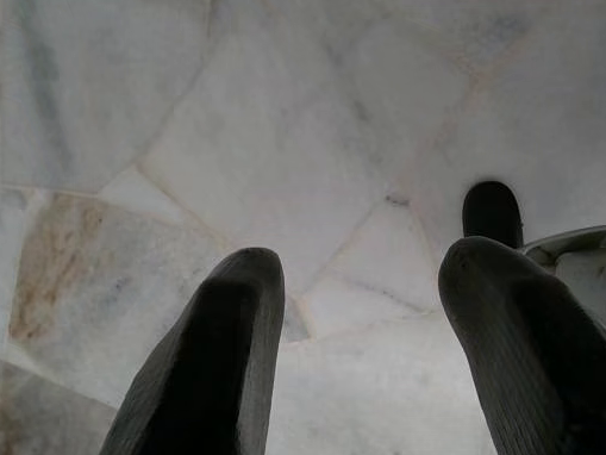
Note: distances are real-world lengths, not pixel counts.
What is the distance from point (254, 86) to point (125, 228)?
0.995 feet

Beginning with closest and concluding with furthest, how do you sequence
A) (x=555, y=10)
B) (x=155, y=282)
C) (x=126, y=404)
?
(x=126, y=404)
(x=555, y=10)
(x=155, y=282)

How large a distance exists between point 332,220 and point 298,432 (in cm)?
32.9

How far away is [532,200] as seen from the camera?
607 mm

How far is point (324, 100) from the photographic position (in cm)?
66.4

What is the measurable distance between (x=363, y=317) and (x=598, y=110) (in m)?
0.410

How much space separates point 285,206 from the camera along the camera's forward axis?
69.3cm

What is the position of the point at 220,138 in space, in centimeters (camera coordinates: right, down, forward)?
(-12.0, -13.0, 71.0)

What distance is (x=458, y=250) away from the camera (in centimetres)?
9.7

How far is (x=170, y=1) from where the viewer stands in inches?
28.24

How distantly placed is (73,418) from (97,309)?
0.688 ft

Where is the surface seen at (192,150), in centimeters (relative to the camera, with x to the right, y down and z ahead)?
(-16.5, -11.5, 72.4)

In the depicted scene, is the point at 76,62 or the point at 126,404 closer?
the point at 126,404

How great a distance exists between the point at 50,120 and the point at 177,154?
23.9 cm

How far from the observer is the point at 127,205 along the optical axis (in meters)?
0.766

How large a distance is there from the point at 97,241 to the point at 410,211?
0.500 m

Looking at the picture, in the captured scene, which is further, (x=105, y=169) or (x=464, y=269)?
(x=105, y=169)

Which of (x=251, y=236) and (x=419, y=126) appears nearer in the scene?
(x=419, y=126)

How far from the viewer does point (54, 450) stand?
2.840ft

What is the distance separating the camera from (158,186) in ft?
2.449

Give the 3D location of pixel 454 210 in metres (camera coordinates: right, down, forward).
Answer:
(0.202, -0.023, 0.633)

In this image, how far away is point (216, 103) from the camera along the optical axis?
27.78 inches

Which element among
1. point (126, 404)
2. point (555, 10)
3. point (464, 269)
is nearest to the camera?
point (126, 404)
